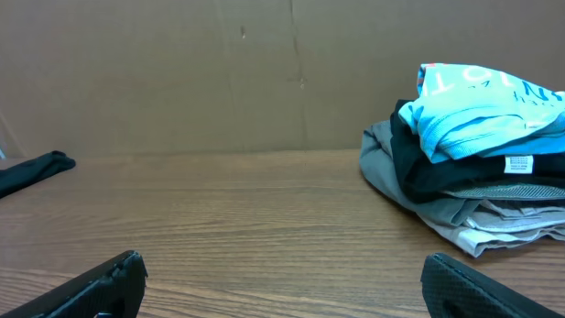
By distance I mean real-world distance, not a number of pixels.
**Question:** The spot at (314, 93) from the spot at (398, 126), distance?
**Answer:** Roughly 23.0 cm.

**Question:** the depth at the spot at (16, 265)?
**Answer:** Roughly 41.2 cm.

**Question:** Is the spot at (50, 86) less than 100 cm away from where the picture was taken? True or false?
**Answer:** True.

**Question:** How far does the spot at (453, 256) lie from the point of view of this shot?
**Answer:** Roughly 33.1 cm.

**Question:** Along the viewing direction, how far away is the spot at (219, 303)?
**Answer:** Roughly 31.3 cm.

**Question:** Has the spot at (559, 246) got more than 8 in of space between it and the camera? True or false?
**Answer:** True.

